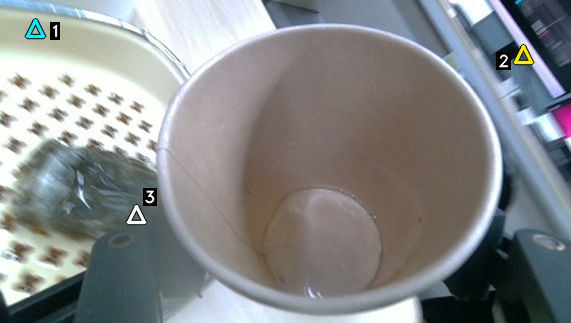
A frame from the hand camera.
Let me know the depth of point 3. approximately 13.3 centimetres
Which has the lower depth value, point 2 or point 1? point 1
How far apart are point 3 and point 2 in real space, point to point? approximately 225.2 centimetres
